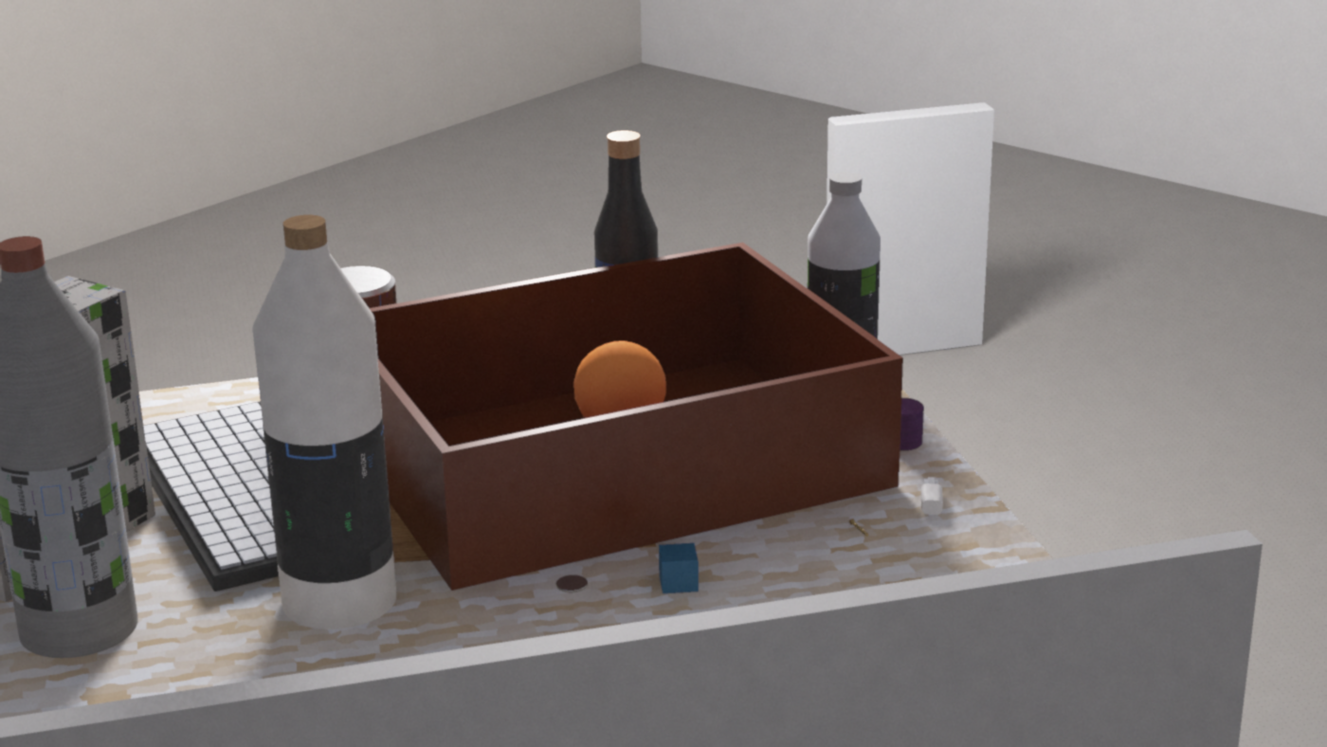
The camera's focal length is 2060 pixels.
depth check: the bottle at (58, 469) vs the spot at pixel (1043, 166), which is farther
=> the spot at pixel (1043, 166)
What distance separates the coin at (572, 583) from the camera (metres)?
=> 1.61 m
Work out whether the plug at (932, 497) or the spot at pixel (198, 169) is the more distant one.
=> the spot at pixel (198, 169)
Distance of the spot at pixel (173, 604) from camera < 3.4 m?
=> yes
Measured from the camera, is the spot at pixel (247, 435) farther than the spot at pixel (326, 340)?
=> yes
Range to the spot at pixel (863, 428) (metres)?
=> 1.71 m
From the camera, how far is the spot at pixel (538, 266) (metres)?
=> 4.69 m
